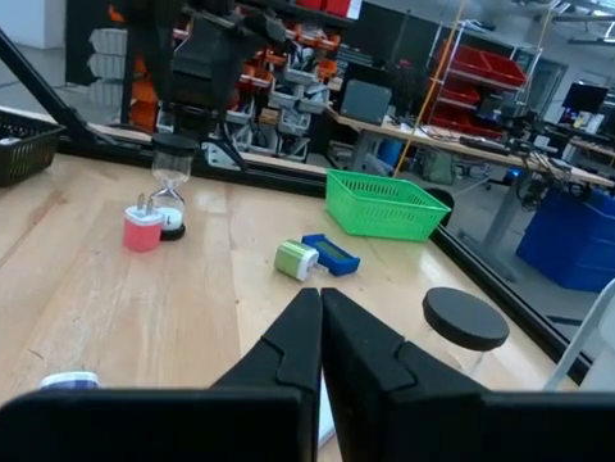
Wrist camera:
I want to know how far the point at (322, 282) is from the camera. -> 42.3 cm from the camera.
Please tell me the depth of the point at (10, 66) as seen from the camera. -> It's 50.2 cm away.
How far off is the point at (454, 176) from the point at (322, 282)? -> My estimate is 426.3 cm.
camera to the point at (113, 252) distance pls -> I'd estimate 37.2 cm.
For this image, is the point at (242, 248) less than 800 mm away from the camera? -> yes
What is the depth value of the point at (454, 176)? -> Looks like 437.5 cm.
